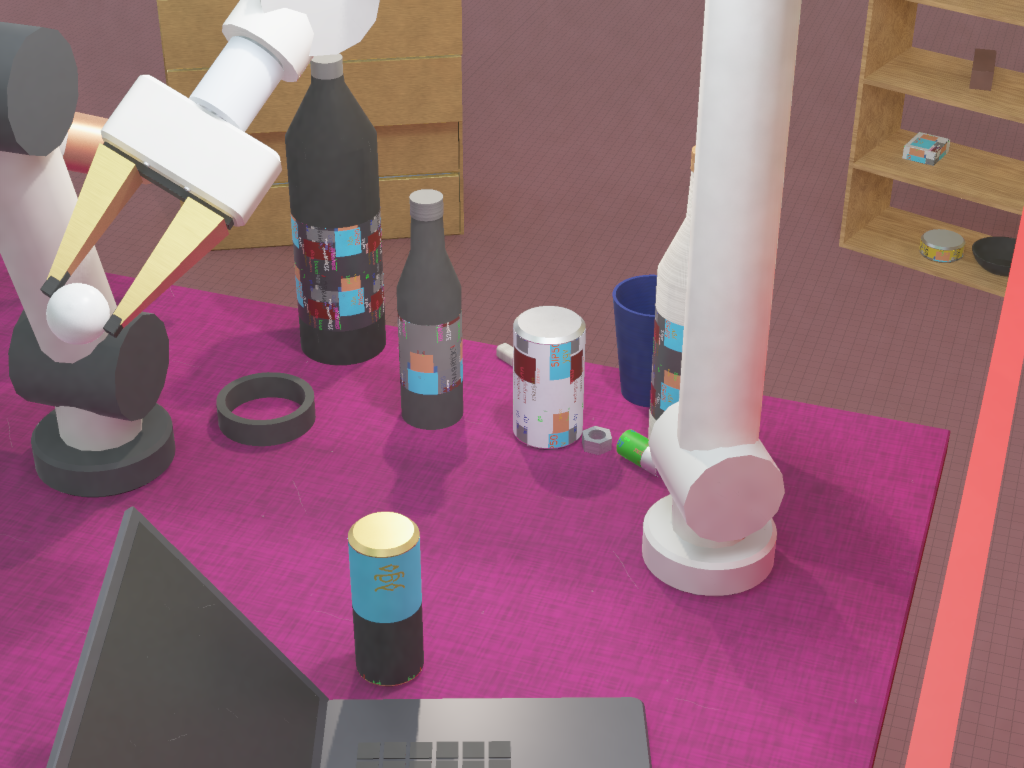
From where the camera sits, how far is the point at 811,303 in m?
3.096

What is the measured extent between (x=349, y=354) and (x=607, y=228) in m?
1.757

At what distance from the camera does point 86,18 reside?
14.380 feet

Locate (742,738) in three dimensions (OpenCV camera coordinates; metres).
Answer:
(0.171, 0.263, 1.222)

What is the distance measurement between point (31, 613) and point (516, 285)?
189.3 cm

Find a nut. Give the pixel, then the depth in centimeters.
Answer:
(596,440), 152.8 centimeters

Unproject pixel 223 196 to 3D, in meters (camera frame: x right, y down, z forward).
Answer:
(-0.202, -0.131, 1.151)

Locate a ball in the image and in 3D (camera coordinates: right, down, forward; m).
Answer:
(77, 313), at (-0.297, -0.048, 1.124)

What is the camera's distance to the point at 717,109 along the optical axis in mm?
1159

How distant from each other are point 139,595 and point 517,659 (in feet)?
1.090

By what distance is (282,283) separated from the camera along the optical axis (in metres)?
3.157

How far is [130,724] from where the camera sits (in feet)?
3.322

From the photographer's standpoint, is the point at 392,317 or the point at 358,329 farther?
the point at 392,317

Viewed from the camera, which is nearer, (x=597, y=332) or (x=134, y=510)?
(x=134, y=510)

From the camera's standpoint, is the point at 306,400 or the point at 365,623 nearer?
the point at 365,623

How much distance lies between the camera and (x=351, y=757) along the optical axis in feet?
3.899

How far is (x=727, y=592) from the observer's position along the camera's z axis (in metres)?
1.354

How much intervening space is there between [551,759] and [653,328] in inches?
19.28

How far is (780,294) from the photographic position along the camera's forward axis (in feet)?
10.252
